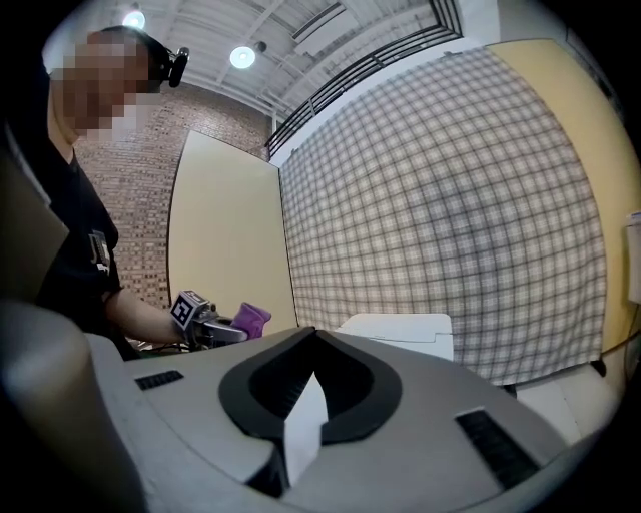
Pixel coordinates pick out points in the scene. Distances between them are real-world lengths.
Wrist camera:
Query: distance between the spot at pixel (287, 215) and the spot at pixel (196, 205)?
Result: 0.708m
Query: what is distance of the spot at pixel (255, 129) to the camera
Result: 2.884m
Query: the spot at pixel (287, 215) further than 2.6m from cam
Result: no
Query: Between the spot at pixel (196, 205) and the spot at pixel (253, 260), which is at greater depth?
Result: the spot at pixel (253, 260)
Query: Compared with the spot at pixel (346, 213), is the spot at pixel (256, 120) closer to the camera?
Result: no
